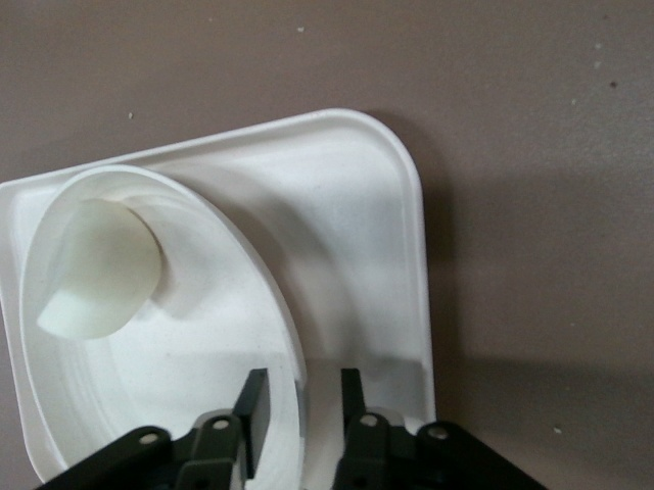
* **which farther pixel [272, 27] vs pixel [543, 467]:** pixel [272, 27]
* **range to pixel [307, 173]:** 15.4 cm
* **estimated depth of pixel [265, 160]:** 16.3 cm
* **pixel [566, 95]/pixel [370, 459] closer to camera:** pixel [370, 459]
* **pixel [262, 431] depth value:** 14.4 cm
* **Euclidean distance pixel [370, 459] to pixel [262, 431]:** 6.4 cm
